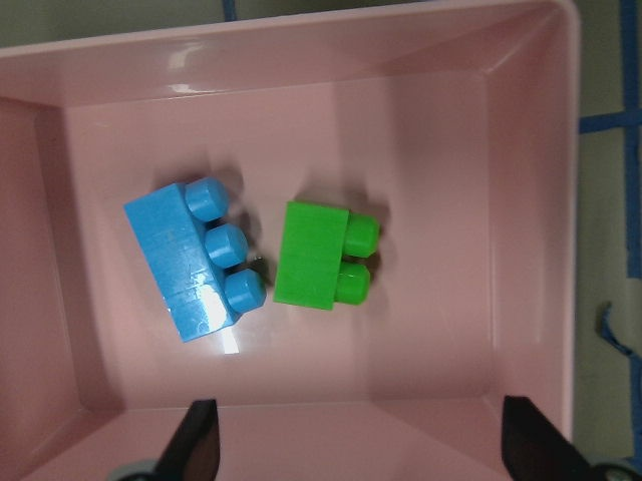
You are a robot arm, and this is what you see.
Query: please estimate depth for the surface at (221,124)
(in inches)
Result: 12.4 in.
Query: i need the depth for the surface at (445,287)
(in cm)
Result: 32.4 cm.
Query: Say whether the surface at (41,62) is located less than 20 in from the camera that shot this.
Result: Yes.
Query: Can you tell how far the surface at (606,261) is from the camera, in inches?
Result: 12.5 in.
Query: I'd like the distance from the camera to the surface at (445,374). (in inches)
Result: 13.1 in.
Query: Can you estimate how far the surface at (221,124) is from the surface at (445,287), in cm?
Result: 19.0 cm.
